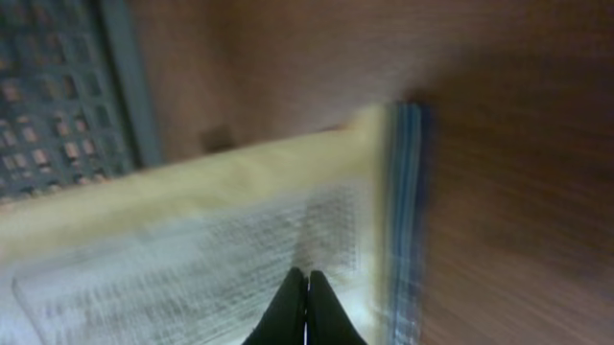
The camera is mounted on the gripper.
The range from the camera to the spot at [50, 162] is 13.2 inches.
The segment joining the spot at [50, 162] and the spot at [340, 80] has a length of 14.3 inches.
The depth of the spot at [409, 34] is 3.7 inches.
